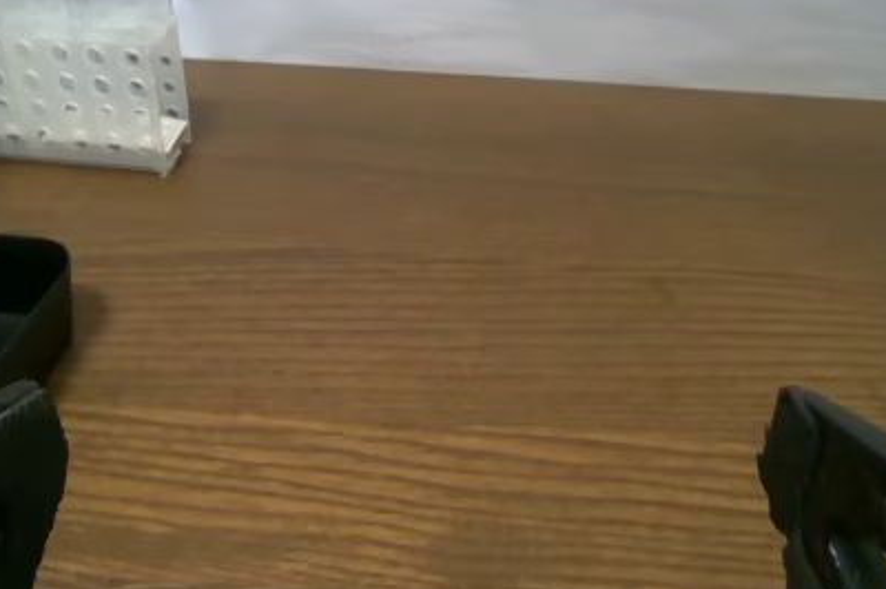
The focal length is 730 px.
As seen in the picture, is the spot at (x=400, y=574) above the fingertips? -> no
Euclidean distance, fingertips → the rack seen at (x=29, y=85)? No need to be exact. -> 426 millimeters
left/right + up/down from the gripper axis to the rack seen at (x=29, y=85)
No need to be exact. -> 239 millimeters to the left; 69 millimeters down
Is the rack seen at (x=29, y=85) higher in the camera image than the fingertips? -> yes
